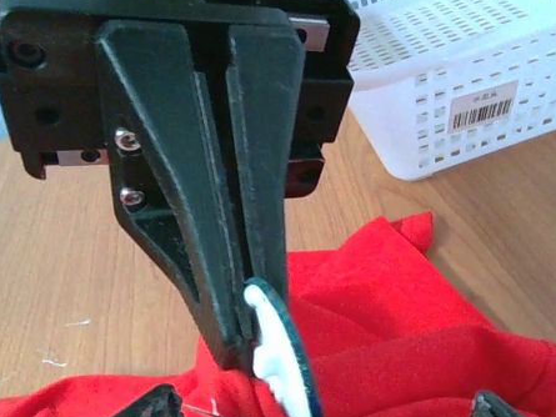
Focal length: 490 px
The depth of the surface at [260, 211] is 4 in.
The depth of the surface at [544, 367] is 7 in.
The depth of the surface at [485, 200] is 12 in.
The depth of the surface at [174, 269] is 5 in.
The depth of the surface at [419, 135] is 11 in.
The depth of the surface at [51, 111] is 5 in.
